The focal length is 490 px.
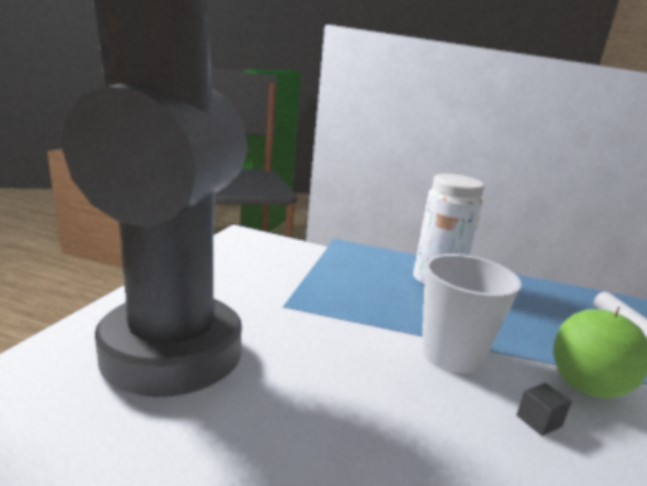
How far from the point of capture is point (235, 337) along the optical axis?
0.404 m

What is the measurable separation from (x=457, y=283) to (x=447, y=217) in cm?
10.8

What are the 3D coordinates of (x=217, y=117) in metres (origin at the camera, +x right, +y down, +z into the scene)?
(-0.072, -0.085, 0.357)

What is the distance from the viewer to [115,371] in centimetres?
37.3

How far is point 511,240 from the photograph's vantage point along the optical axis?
944 millimetres

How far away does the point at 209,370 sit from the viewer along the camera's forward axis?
383 mm

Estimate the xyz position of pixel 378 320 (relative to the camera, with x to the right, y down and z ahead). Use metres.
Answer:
(0.059, 0.083, 0.512)

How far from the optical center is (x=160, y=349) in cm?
37.6

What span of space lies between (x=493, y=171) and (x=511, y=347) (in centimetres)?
51.3

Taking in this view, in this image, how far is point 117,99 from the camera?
309 mm

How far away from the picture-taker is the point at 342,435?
13.86 inches

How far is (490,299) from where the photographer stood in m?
0.394

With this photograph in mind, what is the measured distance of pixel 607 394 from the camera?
391 millimetres

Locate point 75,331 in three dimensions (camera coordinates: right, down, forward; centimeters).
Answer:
(-21.5, 7.9, 45.1)
